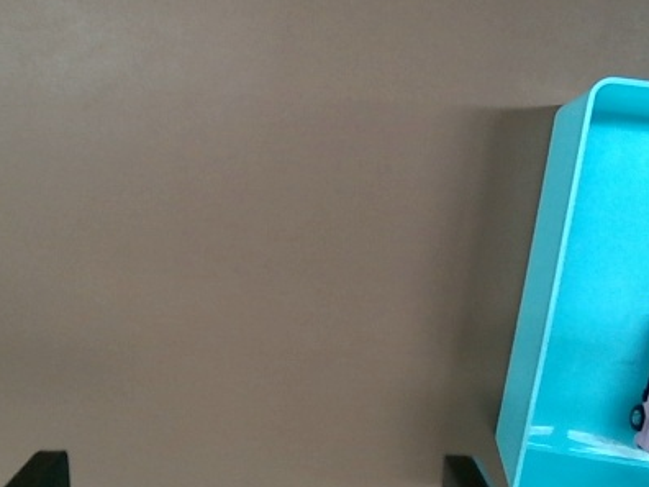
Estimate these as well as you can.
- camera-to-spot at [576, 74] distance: 523 mm
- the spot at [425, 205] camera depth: 542 mm
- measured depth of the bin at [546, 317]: 440 mm
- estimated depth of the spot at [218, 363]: 569 mm
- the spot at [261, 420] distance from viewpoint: 575 mm
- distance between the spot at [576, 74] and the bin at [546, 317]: 213 mm
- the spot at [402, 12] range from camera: 521 mm
